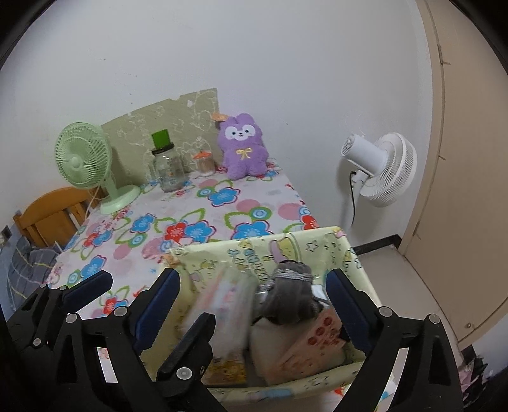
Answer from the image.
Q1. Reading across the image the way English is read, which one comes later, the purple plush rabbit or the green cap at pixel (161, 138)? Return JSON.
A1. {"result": "the purple plush rabbit"}

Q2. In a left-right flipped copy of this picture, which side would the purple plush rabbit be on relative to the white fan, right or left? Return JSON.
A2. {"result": "right"}

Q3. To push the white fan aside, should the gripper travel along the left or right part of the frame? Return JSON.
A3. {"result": "right"}

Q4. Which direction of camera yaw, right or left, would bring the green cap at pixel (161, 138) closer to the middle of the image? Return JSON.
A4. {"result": "left"}

